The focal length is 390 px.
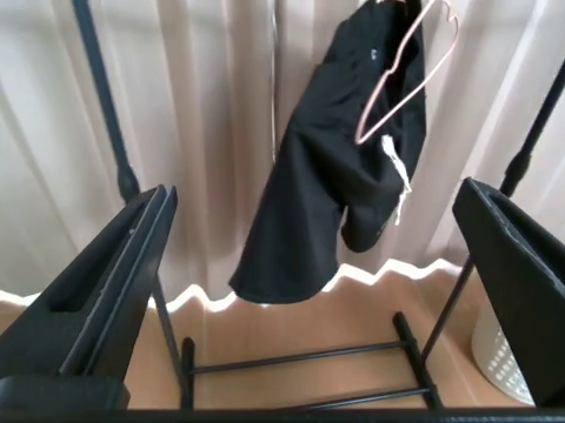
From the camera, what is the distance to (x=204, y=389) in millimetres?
1216

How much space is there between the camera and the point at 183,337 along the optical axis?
4.366ft

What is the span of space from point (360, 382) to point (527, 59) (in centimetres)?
109.2

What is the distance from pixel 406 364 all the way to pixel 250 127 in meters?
0.948

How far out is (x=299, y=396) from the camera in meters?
1.209

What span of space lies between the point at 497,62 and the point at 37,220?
1.405m

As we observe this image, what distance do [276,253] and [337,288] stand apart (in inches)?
38.82

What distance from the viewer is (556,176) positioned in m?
1.365

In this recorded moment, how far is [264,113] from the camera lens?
3.329 ft

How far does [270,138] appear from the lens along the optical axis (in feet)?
3.486

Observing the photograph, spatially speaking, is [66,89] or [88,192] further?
[88,192]

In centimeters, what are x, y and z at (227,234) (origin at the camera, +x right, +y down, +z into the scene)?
(-18.2, 7.6, 127.5)

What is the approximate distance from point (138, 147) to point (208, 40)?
0.347m

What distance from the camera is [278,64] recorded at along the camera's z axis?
942mm

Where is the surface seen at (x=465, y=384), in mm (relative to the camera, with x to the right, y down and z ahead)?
(607, 578, 1268)

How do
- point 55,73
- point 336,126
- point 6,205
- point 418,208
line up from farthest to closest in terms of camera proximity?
point 418,208
point 6,205
point 55,73
point 336,126

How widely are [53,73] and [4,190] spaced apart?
408mm

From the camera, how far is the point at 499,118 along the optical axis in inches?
46.65

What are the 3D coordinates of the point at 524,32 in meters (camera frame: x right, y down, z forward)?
(0.637, -0.474, 1.006)

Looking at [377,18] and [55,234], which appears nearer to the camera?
[377,18]

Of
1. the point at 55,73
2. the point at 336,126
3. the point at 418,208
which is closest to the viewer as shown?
the point at 336,126

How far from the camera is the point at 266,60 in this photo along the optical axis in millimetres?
926
